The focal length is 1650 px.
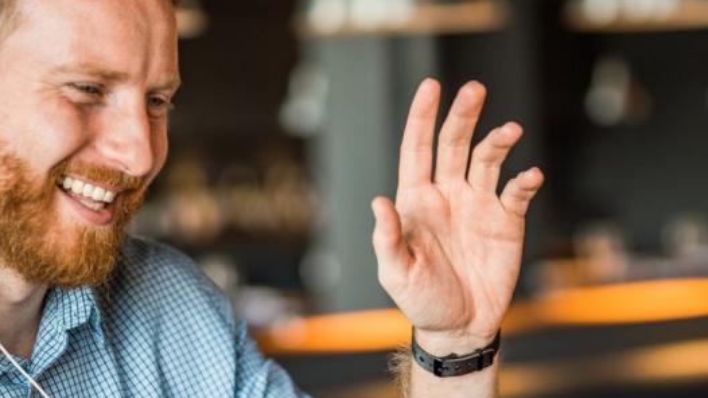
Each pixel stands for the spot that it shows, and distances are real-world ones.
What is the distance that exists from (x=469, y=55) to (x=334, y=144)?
538 mm

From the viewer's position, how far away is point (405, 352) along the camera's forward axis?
1.64 m

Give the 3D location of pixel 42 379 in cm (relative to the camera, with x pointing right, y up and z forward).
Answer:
(-30, -18, 160)

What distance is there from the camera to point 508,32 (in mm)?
5621

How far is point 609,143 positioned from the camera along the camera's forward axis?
12.6m

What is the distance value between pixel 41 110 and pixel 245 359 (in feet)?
1.44

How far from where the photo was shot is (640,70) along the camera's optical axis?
41.6 feet

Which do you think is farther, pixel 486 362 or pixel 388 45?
pixel 388 45

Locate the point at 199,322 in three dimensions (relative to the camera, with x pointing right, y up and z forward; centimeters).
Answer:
(-17, -13, 180)

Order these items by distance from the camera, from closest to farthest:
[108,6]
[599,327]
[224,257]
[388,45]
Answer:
[108,6] < [599,327] < [388,45] < [224,257]

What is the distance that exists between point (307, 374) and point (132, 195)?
225 centimetres

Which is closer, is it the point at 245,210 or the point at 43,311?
the point at 43,311

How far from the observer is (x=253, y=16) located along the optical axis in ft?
36.7

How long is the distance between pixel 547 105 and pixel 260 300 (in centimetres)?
497

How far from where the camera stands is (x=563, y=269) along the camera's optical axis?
30.8 ft

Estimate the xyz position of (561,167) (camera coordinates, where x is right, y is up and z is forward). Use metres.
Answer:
(1.57, 0.24, 12.59)

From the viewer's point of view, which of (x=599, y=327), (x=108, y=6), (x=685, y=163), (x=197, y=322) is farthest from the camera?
(x=685, y=163)

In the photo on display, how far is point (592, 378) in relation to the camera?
438 centimetres

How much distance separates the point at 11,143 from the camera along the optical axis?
1494 millimetres

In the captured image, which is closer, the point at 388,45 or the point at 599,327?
the point at 599,327

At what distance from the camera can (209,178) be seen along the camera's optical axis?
11086 millimetres

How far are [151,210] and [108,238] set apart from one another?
895cm

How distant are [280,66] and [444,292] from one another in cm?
983
